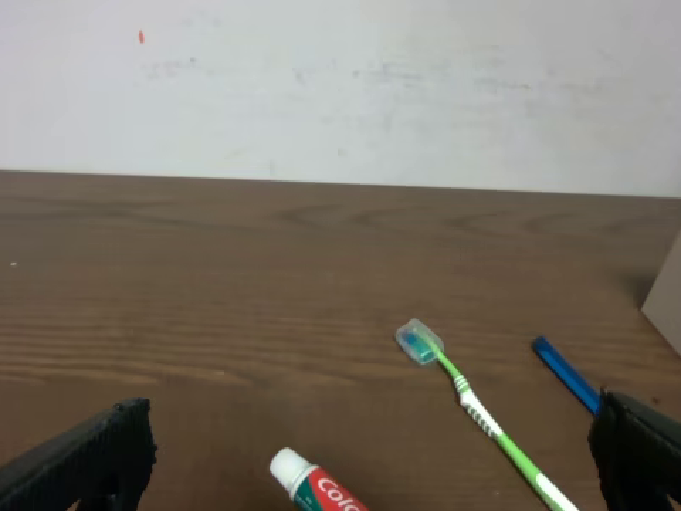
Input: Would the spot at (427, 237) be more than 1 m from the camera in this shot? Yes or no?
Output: no
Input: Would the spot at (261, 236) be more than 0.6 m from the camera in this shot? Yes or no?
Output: no
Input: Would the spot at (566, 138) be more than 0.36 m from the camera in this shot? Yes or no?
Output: yes
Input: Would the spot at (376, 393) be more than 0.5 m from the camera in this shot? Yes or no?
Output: no
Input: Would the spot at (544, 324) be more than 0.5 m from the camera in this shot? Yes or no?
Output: no
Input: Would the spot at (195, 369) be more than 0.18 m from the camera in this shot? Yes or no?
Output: yes
